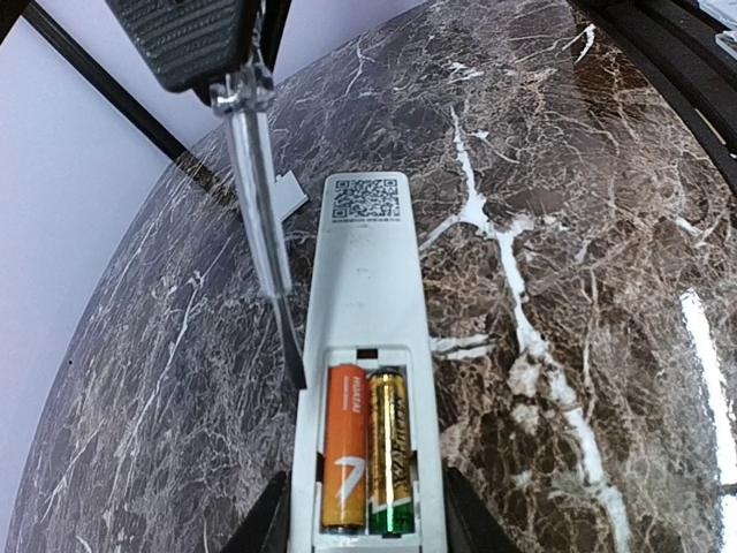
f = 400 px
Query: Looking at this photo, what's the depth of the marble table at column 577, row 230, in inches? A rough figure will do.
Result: Seen from the camera, the marble table at column 577, row 230 lies at a depth of 5 inches.
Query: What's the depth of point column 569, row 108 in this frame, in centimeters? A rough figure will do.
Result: Measured from the camera, point column 569, row 108 is 17 centimeters away.
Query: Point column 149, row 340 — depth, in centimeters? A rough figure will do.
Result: Relative to the camera, point column 149, row 340 sits at a depth of 30 centimeters.
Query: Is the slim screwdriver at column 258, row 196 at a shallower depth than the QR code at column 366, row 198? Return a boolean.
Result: true
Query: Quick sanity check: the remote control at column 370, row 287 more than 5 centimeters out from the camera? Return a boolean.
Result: true
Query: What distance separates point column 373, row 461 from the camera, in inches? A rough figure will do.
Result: In camera coordinates, point column 373, row 461 has a depth of 3 inches.
